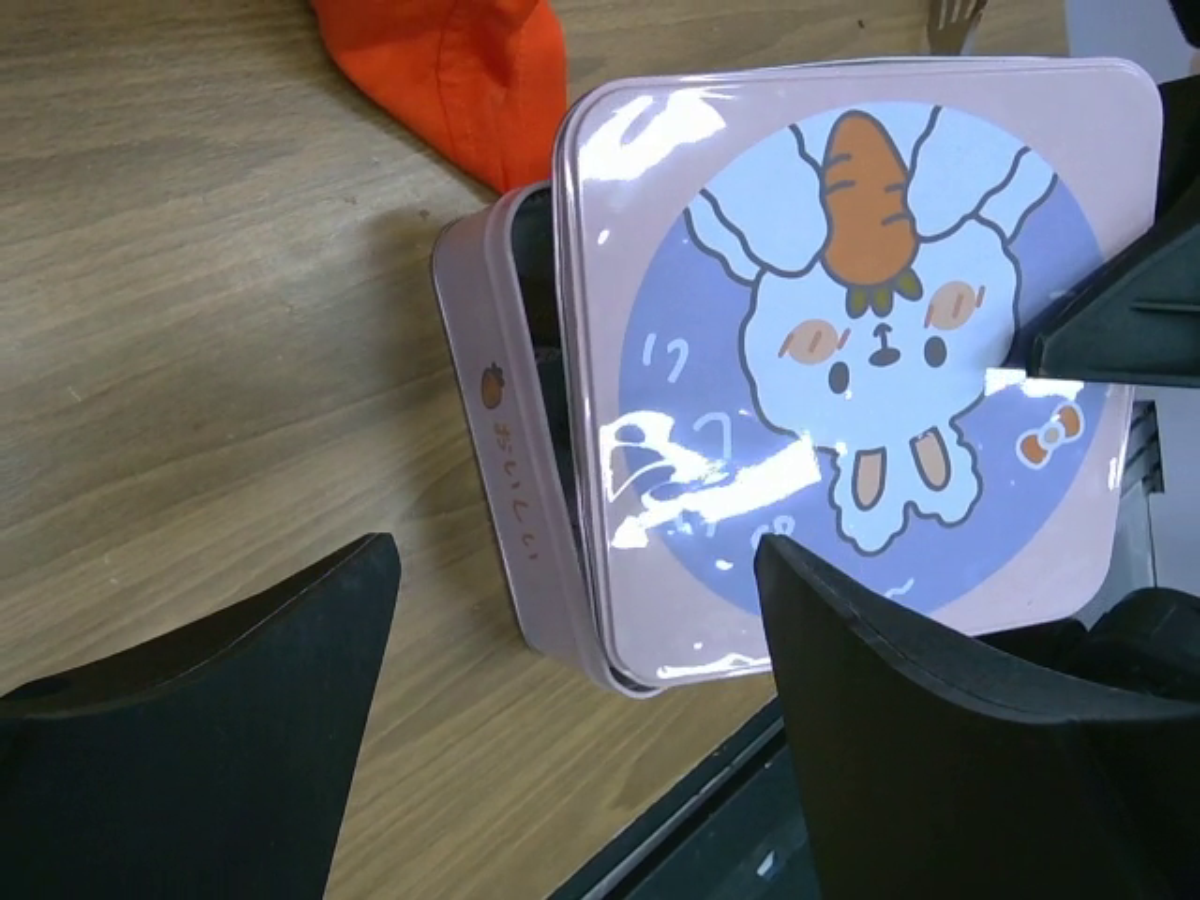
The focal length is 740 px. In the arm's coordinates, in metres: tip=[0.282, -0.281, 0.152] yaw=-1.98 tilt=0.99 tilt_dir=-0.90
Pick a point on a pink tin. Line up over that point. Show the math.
Pink tin: pixel (735, 332)
Where the gripper would land: (362, 497)
Error right in the picture ≈ 0.072 m
Error up in the picture ≈ 0.051 m
Picture right, in the arm's axes = (cos(yaw), sin(yaw)) = (cos(-1.98), sin(-1.98)) = (-0.398, -0.917)
Picture up, in the arm's axes = (-sin(yaw), cos(yaw)) = (0.917, -0.398)
Move = error right × picture right + error up × picture up = 0.072 × (-0.398, -0.917) + 0.051 × (0.917, -0.398) = (0.018, -0.086) m
Target = tip + move = (0.282, -0.281) + (0.018, -0.086) = (0.300, -0.367) m
Length of the move = √(0.018² + (-0.086)²) = 0.088 m
Lined up to begin with (within 0.02 m)? 0.088 ≥ 0.02, so no
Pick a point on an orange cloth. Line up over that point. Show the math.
Orange cloth: pixel (469, 70)
Where the gripper would land: (362, 497)
Error right in the picture ≈ 0.033 m
Error up in the picture ≈ 0.150 m
Picture right, in the arm's axes = (cos(yaw), sin(yaw)) = (cos(-1.98), sin(-1.98)) = (-0.398, -0.917)
Picture up, in the arm's axes = (-sin(yaw), cos(yaw)) = (0.917, -0.398)
Move = error right × picture right + error up × picture up = 0.033 × (-0.398, -0.917) + 0.150 × (0.917, -0.398) = (0.124, -0.090) m
Target = tip + move = (0.282, -0.281) + (0.124, -0.090) = (0.406, -0.371) m
Length of the move = √(0.124² + (-0.090)²) = 0.153 m
Lined up to begin with (within 0.02 m)? 0.153 ≥ 0.02, so no
